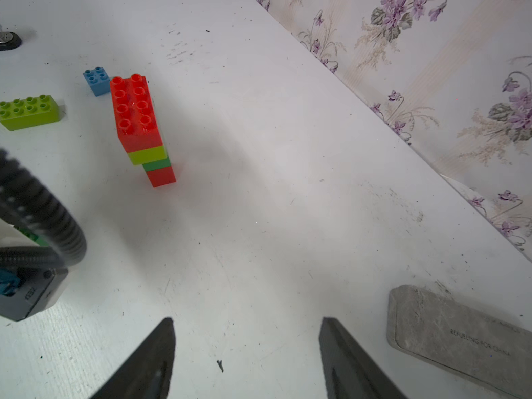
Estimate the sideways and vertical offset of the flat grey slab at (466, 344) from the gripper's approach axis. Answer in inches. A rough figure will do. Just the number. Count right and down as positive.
(10, 6)
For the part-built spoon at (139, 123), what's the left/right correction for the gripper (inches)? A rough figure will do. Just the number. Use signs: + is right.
-4
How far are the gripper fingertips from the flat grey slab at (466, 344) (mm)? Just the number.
304
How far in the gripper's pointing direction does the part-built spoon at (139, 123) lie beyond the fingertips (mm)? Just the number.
138
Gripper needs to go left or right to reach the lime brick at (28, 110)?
left
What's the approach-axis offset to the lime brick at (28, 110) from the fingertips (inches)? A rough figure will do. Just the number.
11
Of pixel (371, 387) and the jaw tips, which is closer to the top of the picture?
the jaw tips
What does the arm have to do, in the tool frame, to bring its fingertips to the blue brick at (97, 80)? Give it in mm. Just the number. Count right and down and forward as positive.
(-239, -88, 338)
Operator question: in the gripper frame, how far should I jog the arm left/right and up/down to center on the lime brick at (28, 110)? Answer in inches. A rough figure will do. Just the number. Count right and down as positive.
(-12, -2)
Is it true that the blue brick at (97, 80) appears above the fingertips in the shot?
yes
